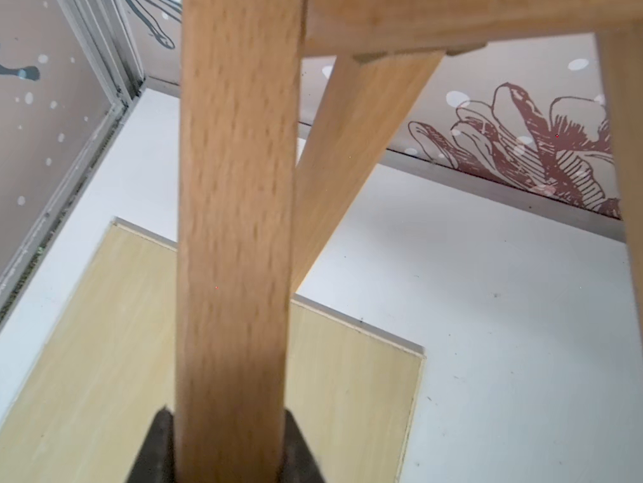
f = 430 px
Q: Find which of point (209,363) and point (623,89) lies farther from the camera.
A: point (623,89)
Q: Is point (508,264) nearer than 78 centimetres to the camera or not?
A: yes
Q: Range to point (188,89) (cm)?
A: approx. 6.2 centimetres
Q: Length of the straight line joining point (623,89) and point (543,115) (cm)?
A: approx. 32.2 centimetres
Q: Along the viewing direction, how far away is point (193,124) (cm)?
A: approx. 6.3 centimetres
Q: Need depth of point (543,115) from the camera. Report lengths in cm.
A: approx. 39.5 centimetres
